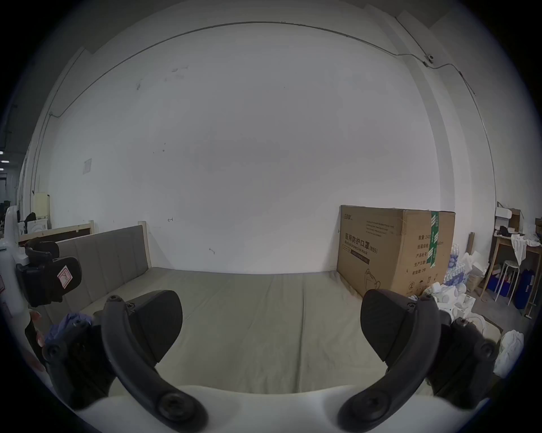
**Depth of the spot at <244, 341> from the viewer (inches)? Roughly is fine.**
About 18 inches.

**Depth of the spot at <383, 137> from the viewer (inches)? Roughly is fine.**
About 41 inches.

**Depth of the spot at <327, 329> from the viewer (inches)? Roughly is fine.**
About 20 inches.

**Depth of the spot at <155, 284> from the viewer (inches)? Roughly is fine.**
About 31 inches.

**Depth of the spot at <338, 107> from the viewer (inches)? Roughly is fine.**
About 40 inches.

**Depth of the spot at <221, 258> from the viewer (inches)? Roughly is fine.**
About 43 inches.

